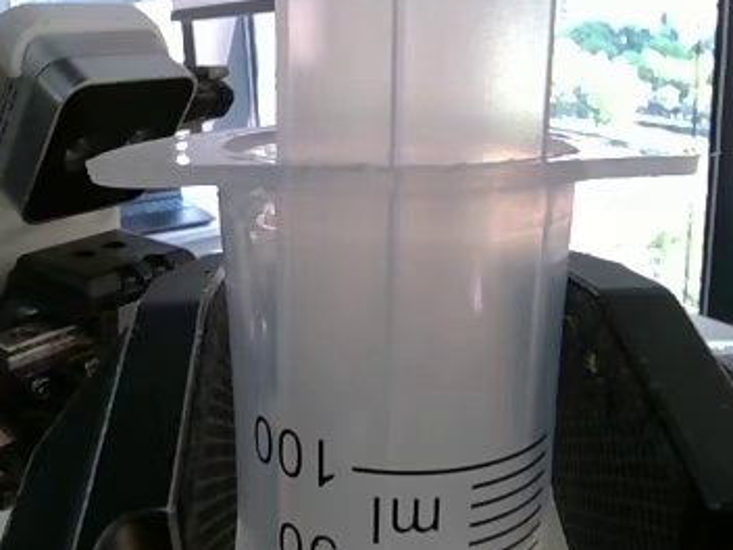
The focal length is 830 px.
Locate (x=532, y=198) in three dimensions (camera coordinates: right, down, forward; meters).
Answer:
(0.015, -0.007, 0.075)

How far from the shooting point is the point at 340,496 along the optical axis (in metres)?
0.080

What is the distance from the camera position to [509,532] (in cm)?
8.3

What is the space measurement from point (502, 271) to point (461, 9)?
0.078 ft

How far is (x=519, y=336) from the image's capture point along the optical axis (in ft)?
0.256

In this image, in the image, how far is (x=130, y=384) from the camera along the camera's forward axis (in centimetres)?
6.9

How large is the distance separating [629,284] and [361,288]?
0.090ft

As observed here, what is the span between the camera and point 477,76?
0.242 ft

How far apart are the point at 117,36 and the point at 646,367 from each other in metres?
0.152

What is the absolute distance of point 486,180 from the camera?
0.073 metres

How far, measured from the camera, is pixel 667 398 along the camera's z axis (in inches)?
2.69

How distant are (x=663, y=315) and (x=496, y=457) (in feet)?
0.067

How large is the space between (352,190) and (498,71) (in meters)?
0.017

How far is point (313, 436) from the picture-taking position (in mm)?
79

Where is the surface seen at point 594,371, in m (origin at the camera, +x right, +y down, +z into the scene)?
(0.021, 0.009, 0.077)

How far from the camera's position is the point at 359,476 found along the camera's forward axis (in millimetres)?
78

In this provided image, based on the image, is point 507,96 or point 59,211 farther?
point 59,211

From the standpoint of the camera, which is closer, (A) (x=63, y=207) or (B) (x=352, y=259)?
(B) (x=352, y=259)

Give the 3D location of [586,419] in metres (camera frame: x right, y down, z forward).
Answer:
(0.020, 0.013, 0.079)

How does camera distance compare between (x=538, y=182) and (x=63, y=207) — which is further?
(x=63, y=207)
